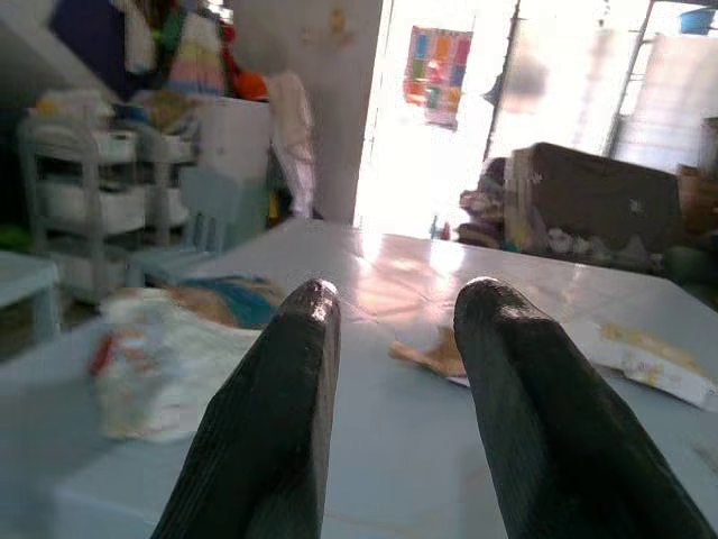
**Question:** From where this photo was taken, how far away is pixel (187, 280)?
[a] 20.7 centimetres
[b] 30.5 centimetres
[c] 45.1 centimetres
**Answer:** [c] 45.1 centimetres

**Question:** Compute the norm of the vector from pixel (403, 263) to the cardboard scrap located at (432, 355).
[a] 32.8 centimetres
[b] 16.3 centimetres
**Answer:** [a] 32.8 centimetres

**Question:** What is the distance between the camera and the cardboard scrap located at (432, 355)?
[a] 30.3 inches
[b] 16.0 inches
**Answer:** [b] 16.0 inches

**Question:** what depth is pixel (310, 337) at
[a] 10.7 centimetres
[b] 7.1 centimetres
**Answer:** [b] 7.1 centimetres

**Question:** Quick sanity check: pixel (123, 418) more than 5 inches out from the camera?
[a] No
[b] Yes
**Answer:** [b] Yes

